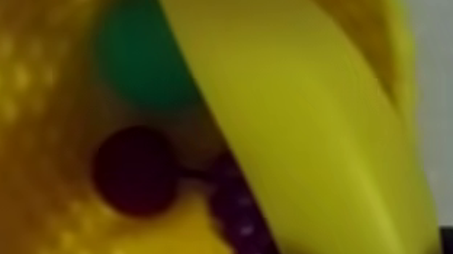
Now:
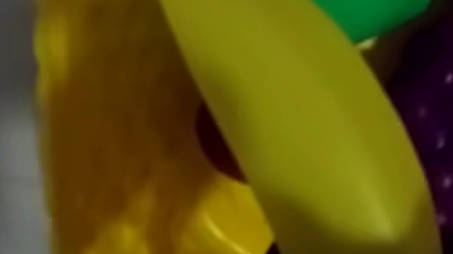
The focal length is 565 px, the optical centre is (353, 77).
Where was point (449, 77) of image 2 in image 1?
hidden
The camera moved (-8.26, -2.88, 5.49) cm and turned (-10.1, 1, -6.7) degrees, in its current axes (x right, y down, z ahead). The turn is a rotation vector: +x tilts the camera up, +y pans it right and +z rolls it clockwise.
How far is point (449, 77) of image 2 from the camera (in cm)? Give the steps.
Same point in image 1: hidden, so can't triangulate
Depth by eye ≈ 22.0 cm
